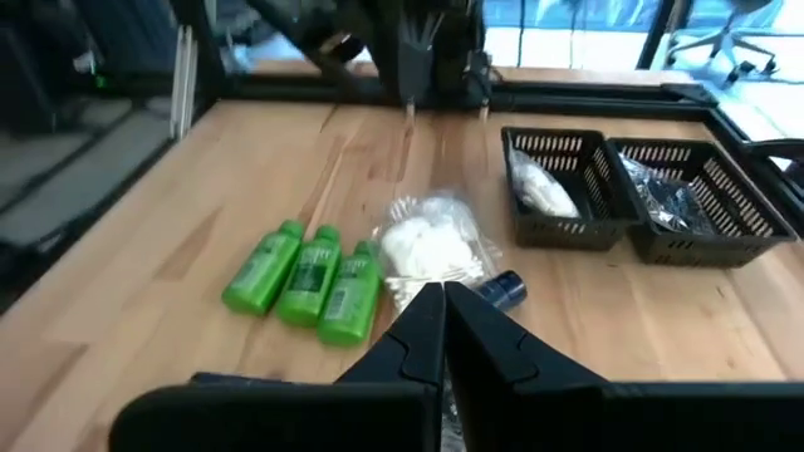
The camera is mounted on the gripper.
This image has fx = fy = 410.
**Let's figure out how wide the bright green bottle located at (344,324) is. (Unit: cm) Digits only.**
3.8

